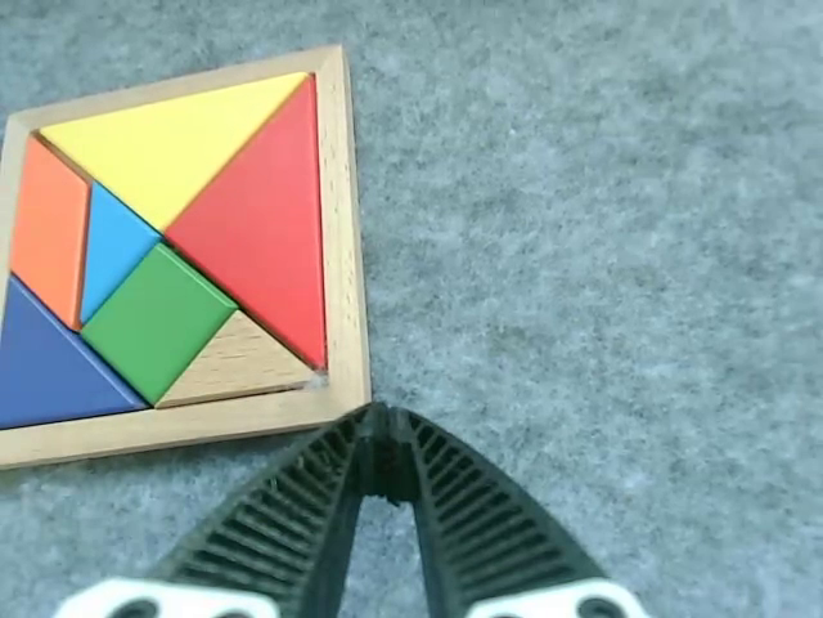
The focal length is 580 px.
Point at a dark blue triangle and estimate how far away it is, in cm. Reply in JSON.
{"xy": [45, 366], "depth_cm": 16.2}
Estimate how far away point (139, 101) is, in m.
0.186
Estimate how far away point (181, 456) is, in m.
0.155
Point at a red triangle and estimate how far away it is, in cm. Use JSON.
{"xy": [264, 224], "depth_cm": 16.3}
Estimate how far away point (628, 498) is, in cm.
13.4
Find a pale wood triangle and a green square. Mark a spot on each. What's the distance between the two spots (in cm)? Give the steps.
Pale wood triangle: at (238, 361), depth ≈ 15.2 cm
Green square: at (156, 322), depth ≈ 16.0 cm
Gap in the image plane ≈ 2.7 cm
Depth gap = 16.0 − 15.2 = 0.8 cm
Distance = √(gap in the image plane² + depth gap²) = √(2.7² + 0.8²) = 2.8 cm
